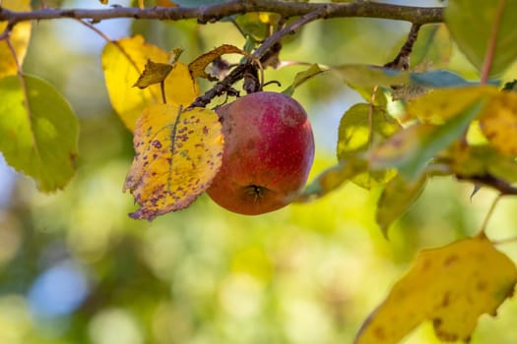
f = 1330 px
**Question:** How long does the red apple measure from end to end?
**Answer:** Roughly 7.4cm.

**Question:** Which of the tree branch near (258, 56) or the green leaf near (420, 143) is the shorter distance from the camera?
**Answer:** The green leaf.

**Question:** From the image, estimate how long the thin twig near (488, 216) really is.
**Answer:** Roughly 2.4cm.

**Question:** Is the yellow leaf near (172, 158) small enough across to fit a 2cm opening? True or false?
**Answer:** False.

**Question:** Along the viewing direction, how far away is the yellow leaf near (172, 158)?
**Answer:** Roughly 71.6cm.

